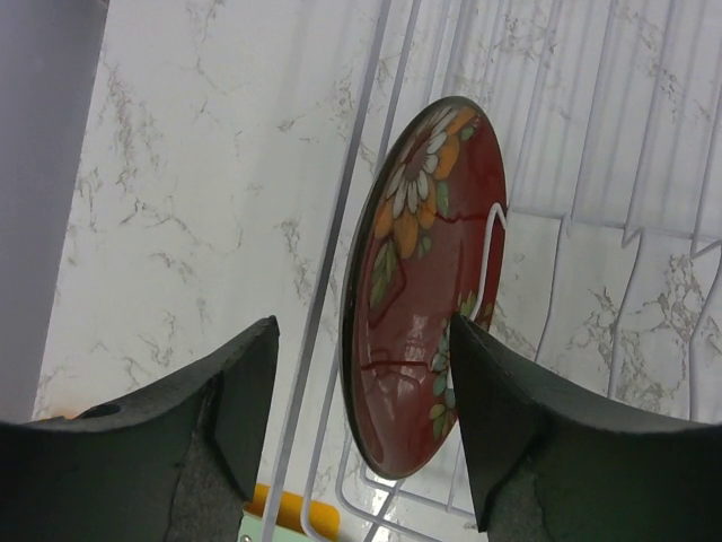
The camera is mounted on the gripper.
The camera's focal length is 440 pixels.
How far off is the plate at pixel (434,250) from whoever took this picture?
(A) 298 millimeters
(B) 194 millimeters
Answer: B
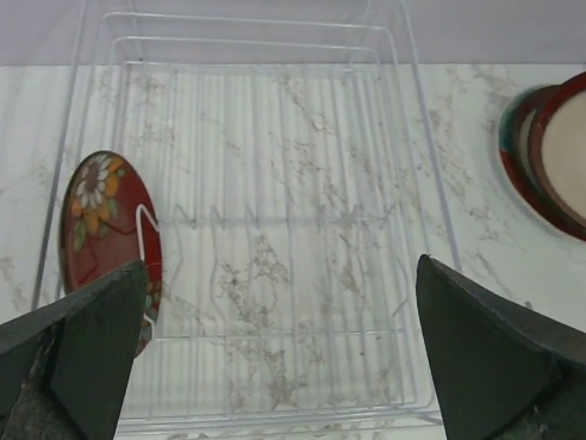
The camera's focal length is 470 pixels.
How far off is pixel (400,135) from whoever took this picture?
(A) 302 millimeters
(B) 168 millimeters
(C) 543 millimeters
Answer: C
